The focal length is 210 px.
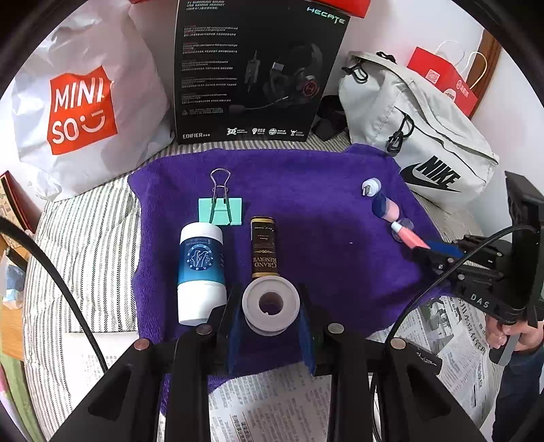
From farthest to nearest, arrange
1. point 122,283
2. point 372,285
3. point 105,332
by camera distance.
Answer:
point 372,285 → point 122,283 → point 105,332

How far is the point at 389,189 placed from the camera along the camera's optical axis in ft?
0.90

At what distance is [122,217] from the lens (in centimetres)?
19.0

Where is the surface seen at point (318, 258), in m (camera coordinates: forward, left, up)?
(0.199, -0.048, -0.022)

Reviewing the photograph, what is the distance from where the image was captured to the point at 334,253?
20.5cm

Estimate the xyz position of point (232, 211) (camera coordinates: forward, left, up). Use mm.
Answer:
(196, 34, 23)

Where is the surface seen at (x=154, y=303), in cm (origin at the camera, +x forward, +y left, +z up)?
(12.0, 7.7, -4.5)

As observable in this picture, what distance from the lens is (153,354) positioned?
6.2cm

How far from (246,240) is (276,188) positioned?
0.08 metres

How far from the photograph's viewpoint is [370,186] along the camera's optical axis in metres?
0.26

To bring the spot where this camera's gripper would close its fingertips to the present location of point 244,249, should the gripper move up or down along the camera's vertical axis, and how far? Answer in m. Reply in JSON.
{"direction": "up", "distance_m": 0.022}

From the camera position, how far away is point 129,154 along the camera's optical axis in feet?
0.64

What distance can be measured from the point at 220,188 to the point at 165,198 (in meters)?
0.06

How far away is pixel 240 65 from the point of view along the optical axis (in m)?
0.19

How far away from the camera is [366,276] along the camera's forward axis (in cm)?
19.7

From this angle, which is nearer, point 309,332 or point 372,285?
point 309,332

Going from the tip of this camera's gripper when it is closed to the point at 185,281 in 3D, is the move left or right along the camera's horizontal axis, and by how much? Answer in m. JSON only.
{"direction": "left", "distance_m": 0.056}

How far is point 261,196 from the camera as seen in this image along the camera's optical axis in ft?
0.75

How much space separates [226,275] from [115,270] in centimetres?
11.1

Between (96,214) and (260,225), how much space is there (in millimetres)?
197

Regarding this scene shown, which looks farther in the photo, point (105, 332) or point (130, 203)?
point (130, 203)

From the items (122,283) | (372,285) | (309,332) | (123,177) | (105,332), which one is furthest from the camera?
(123,177)

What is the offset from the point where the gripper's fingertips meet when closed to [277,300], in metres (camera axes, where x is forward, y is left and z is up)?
(-0.026, -0.005, 0.002)

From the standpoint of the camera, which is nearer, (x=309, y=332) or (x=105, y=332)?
(x=309, y=332)

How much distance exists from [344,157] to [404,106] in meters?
0.13

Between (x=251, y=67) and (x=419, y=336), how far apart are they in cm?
37.4

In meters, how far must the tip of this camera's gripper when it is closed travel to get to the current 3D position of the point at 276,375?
0.08
